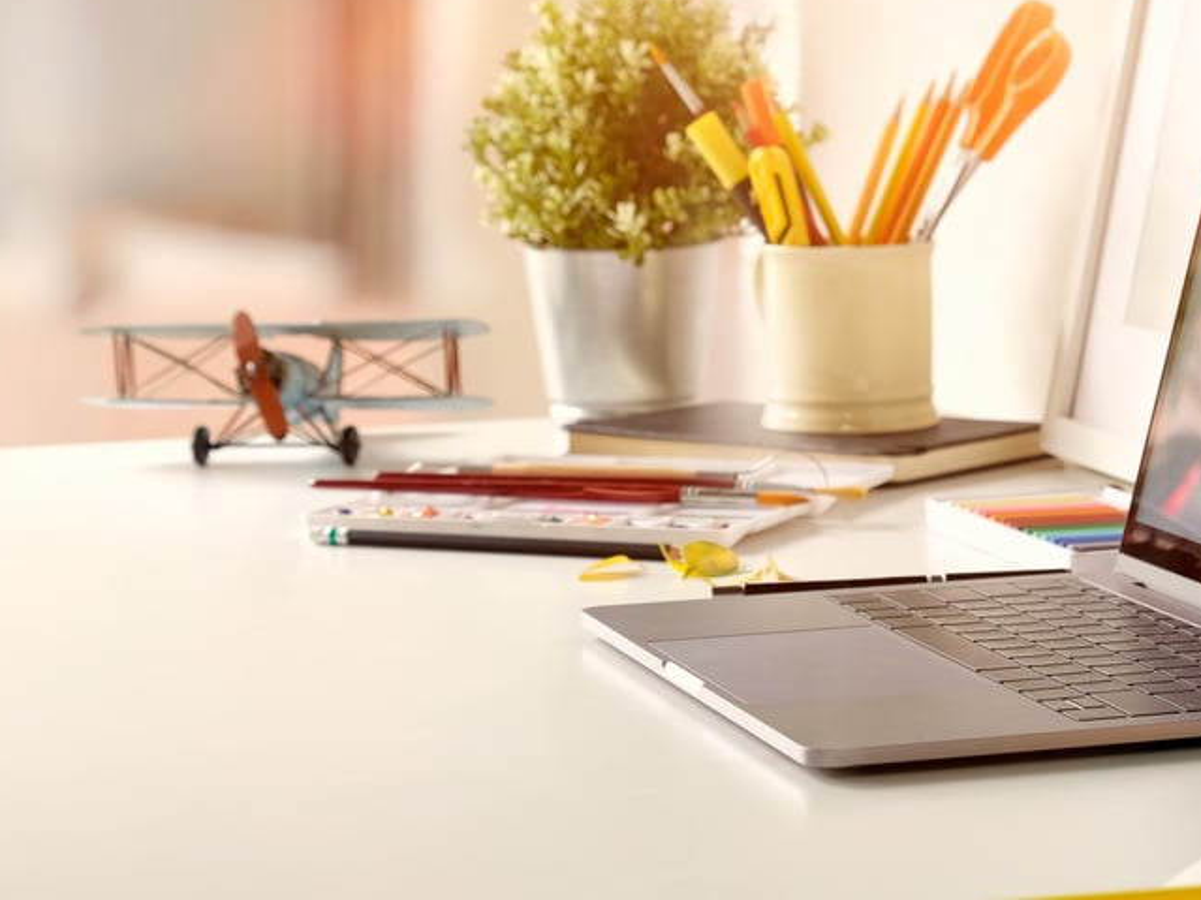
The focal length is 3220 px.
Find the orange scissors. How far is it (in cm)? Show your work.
Position in the image: (1004, 96)
Endpoints: (921, 239), (1053, 10)
Span in pixels = √((1053 - 921)² + (239 - 10)²) = 264 px
Actual span ≈ 12.6 cm
Depth = focal length · actual span / span in pixels = 3220 · 12.6 / 264 = 153.7 cm
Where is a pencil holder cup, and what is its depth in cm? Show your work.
Position in the image: (848, 337)
Endpoints: (833, 245), (863, 433)
Span in pixels = √((863 - 833)² + (433 - 245)²) = 190 px
Actual span ≈ 8.9 cm
Depth = focal length · actual span / span in pixels = 3220 · 8.9 / 190 = 150.8 cm
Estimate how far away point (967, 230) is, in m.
1.694
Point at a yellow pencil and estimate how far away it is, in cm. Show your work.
Position in the image: (927, 166)
Endpoints: (895, 243), (951, 85)
Span in pixels = √((951 - 895)² + (243 - 85)²) = 168 px
Actual span ≈ 7.9 cm
Depth = focal length · actual span / span in pixels = 3220 · 7.9 / 168 = 151.4 cm
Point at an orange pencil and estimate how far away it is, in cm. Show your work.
Position in the image: (901, 168)
Endpoints: (873, 243), (933, 85)
Span in pixels = √((933 - 873)² + (243 - 85)²) = 169 px
Actual span ≈ 8.0 cm
Depth = focal length · actual span / span in pixels = 3220 · 8.0 / 169 = 152.4 cm
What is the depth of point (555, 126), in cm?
163.0
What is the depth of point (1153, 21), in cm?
147.9
